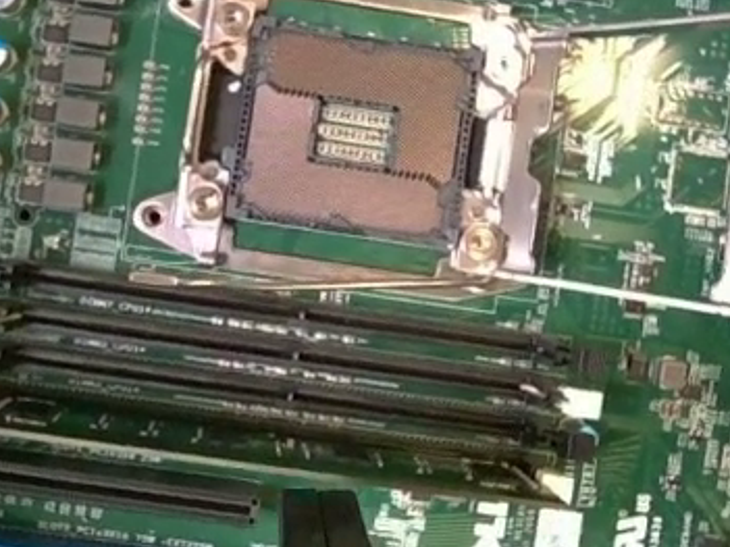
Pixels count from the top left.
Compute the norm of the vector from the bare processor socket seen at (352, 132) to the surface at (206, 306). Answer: ~6 centimeters
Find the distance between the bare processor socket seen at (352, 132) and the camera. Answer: It's 21 centimeters away.
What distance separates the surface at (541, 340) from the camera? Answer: Somewhere near 21 centimeters.
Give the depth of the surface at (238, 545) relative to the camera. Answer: That's 21 centimeters.
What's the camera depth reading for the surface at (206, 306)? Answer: Its depth is about 20 centimeters.
